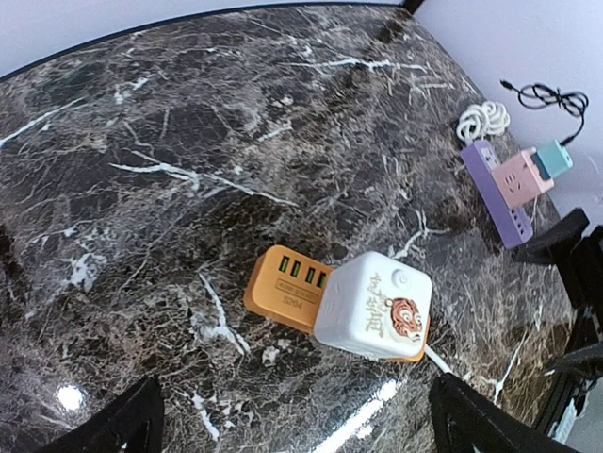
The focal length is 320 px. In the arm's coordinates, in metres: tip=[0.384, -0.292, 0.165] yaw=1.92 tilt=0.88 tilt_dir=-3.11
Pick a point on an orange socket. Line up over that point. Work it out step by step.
Orange socket: pixel (285, 288)
Spot straight below the gripper: (228, 374)
Offset right in the picture ≈ 0.034 m
Offset up in the picture ≈ 0.064 m
Picture right, in the arm's axes = (cos(yaw), sin(yaw)) = (cos(1.92), sin(1.92)) = (-0.342, 0.940)
Picture up, in the arm's axes = (-sin(yaw), cos(yaw)) = (-0.940, -0.342)
Move = offset right × picture right + offset up × picture up = 0.034 × (-0.342, 0.940) + 0.064 × (-0.940, -0.342) = (-0.072, 0.010) m
New position = tip + move = (0.384, -0.292) + (-0.072, 0.010) = (0.312, -0.282) m
Distance to move = √((-0.072)² + 0.010²) = 0.073 m
Lined up before moving (within 0.02 m)? 0.073 ≥ 0.02, so no
